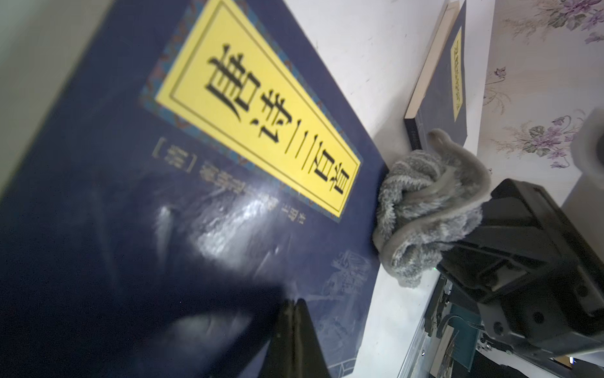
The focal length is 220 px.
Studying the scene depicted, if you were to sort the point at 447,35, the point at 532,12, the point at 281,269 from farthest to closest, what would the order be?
the point at 532,12, the point at 447,35, the point at 281,269

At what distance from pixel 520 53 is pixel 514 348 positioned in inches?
22.29

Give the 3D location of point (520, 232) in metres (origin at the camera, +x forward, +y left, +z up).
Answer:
(0.156, -0.153, -0.028)

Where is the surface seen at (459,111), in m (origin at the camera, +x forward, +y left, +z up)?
(0.275, -0.196, 0.091)

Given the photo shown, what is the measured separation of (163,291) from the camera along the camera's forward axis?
6.3 cm

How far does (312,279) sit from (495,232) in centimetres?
14.1

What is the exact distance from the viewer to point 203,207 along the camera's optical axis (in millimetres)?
64

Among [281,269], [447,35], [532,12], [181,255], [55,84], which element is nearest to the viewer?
[55,84]

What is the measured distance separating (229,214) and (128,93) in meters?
0.040

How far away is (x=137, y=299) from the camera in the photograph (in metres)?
0.058

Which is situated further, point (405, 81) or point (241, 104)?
point (405, 81)

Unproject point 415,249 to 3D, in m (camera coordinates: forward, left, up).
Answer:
(0.148, -0.076, -0.038)

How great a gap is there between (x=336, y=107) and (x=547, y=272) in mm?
179

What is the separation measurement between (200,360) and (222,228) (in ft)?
0.148

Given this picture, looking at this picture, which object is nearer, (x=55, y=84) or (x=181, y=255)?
(x=55, y=84)

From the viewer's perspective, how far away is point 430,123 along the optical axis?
196mm

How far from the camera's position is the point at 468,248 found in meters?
0.162

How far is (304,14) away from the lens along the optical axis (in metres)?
0.080

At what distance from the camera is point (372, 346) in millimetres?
218

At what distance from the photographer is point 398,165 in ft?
0.474

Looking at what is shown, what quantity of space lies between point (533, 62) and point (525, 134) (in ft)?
0.487

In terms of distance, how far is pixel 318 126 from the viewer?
92 millimetres
